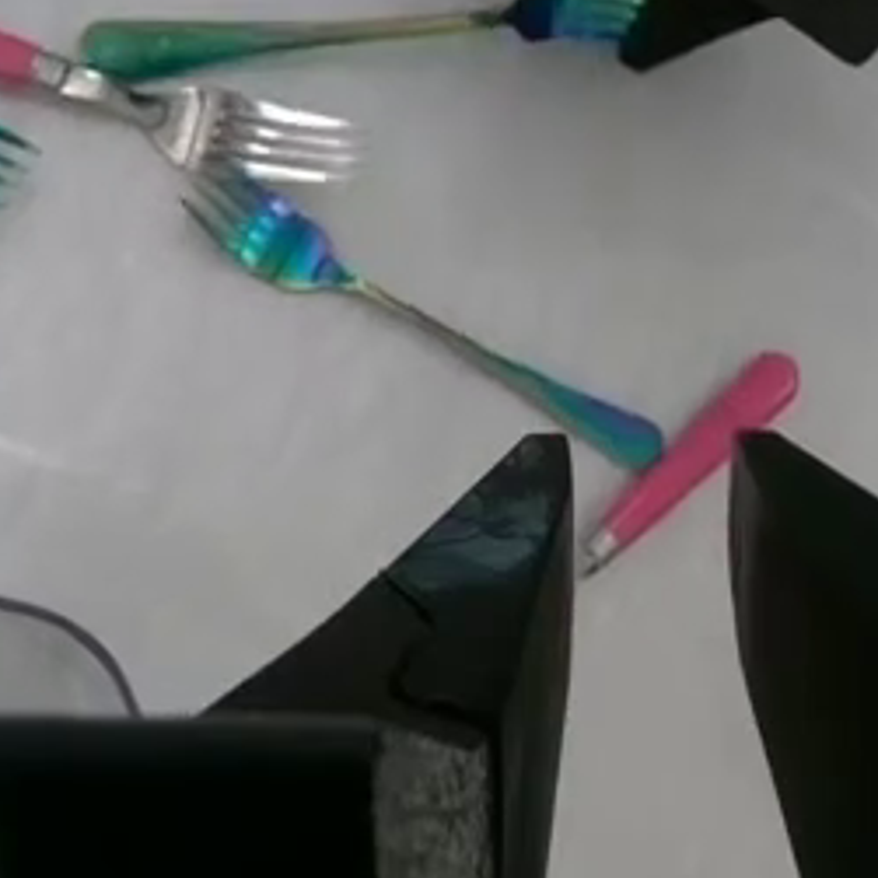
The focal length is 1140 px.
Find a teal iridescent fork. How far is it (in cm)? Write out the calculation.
Position in the image: (246, 215)
Edge pixels: (193, 189), (646, 468)
Size in pixels = sqrt((646 - 193)^2 + (468 - 189)^2) = 532 px
Actual size: about 17.2 cm
Depth = focal length * actual size / size in pixels = 1140 * 17.2 / 532 = 36.9 cm
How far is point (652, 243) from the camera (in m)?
0.402
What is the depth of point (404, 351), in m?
0.361
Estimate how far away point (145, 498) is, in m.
0.324
